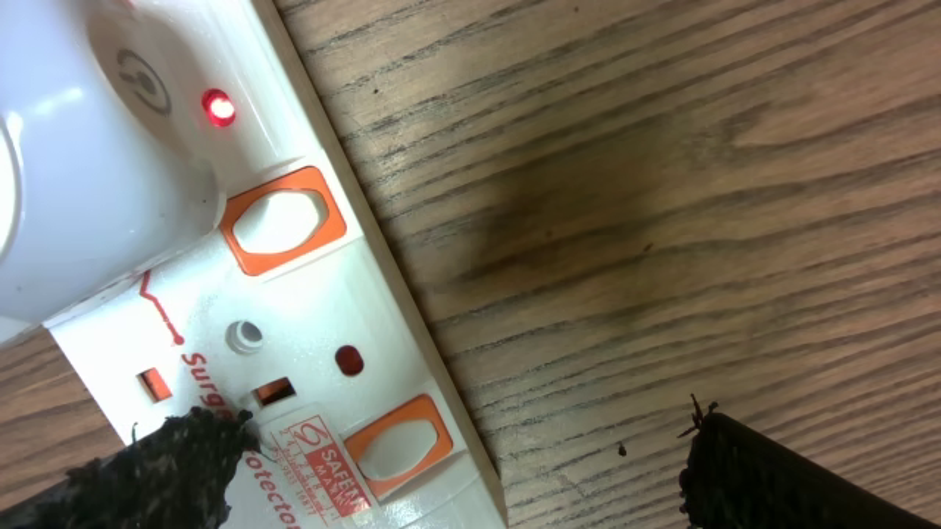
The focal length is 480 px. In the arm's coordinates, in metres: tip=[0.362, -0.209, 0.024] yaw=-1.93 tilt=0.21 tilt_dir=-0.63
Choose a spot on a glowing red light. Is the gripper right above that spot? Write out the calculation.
Glowing red light: pixel (216, 103)
Going straight down, the gripper lands at: (461, 386)
Gap right in the picture: about -0.045 m
Gap up in the picture: about 0.064 m
Picture right, in the arm's axes = (cos(yaw), sin(yaw)) = (cos(-1.93), sin(-1.93)) = (-0.352, -0.936)
Picture up, in the arm's axes = (-sin(yaw), cos(yaw)) = (0.936, -0.352)
Move = gap right * picture right + gap up * picture up = -0.045 * (-0.352, -0.936) + 0.064 * (0.936, -0.352) = (0.076, 0.020) m
New position = tip + move = (0.362, -0.209) + (0.076, 0.020) = (0.438, -0.189) m
Length of the move = sqrt(0.076^2 + 0.020^2) = 0.079 m
Lined up (within 0.02 m)? 0.079 >= 0.02, so no
